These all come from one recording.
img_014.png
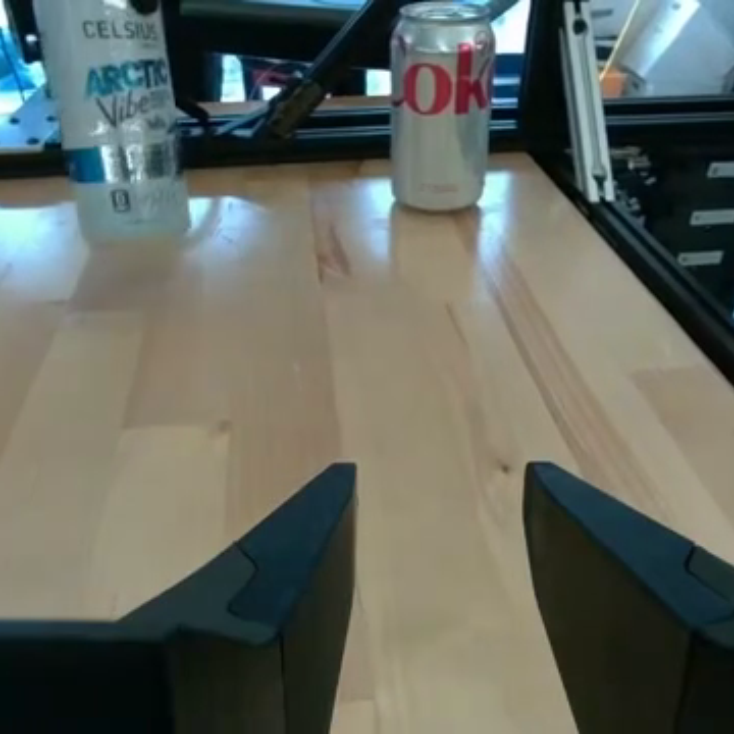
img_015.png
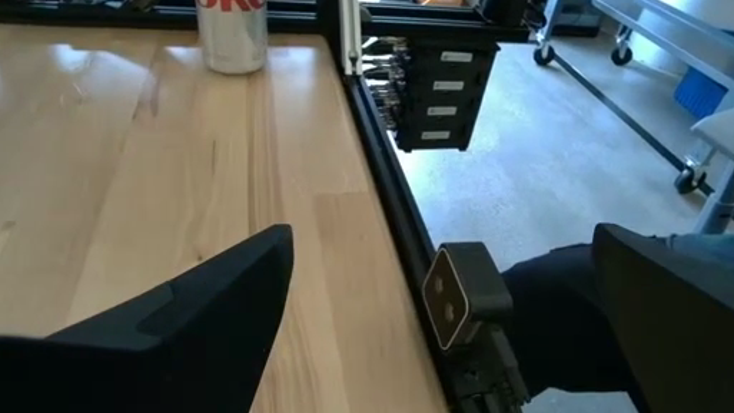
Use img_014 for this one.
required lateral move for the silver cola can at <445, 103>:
right
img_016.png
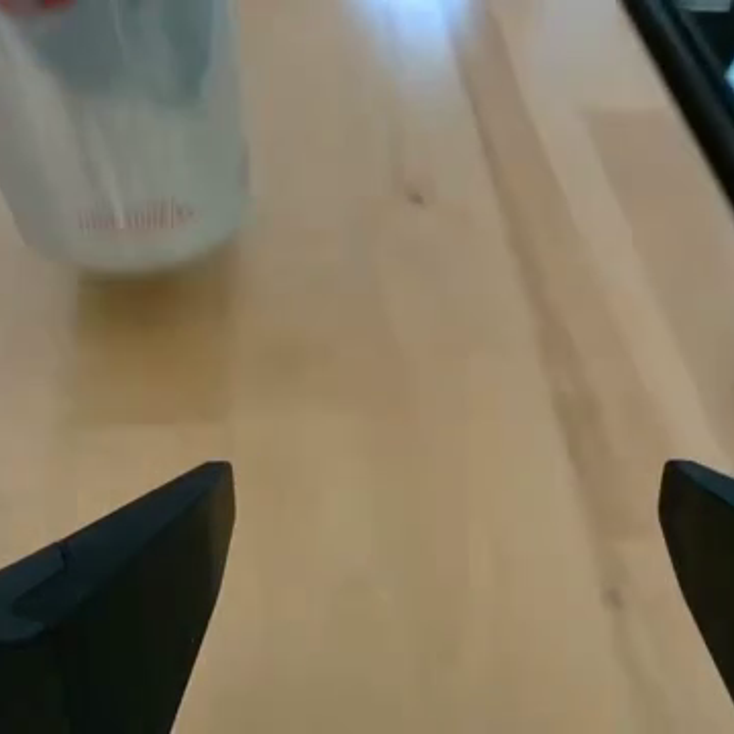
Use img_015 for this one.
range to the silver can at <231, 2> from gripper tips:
39 cm
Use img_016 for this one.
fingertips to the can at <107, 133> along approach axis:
7 cm
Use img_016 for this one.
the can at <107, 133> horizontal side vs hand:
left
